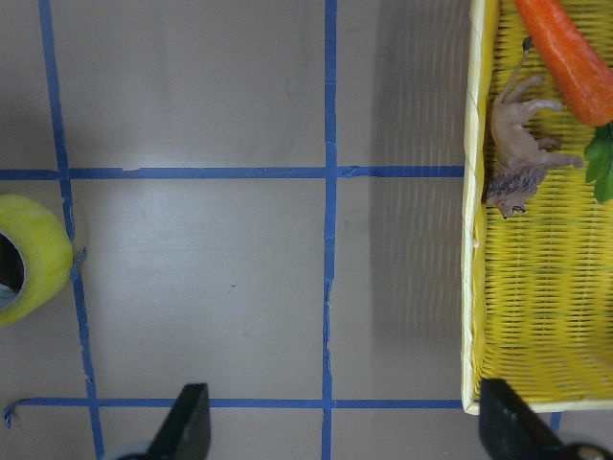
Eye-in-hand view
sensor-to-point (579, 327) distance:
42.5 cm
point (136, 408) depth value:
46.5 cm
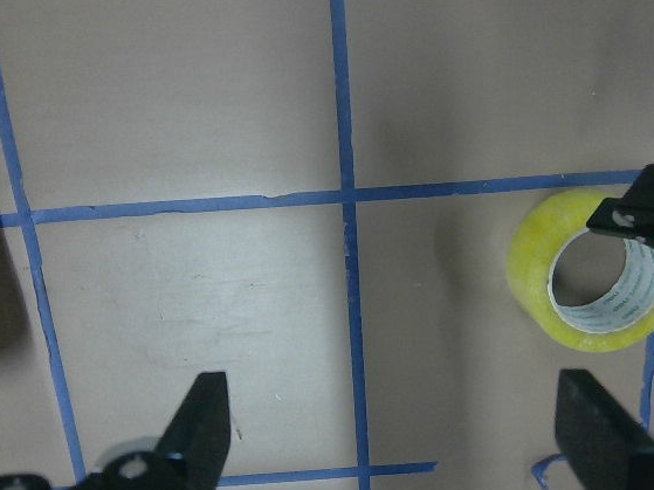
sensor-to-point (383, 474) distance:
46.6 cm
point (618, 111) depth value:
38.6 cm
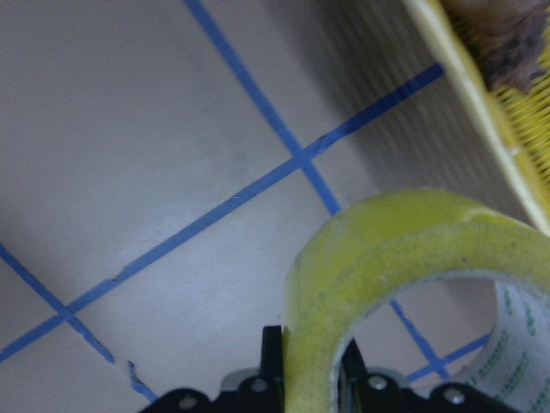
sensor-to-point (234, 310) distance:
34.9 cm
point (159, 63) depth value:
27.4 cm
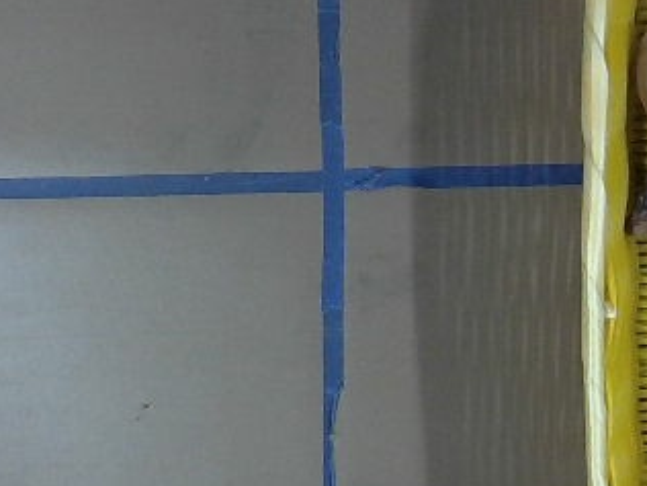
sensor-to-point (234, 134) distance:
44.3 cm
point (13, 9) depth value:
43.2 cm
